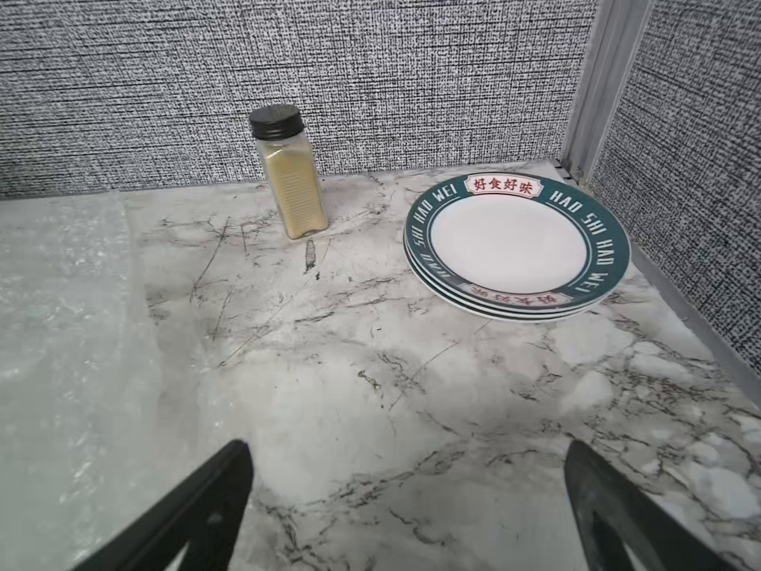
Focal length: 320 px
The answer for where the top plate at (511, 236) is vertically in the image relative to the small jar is down.
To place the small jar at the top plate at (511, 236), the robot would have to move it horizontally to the right in the image.
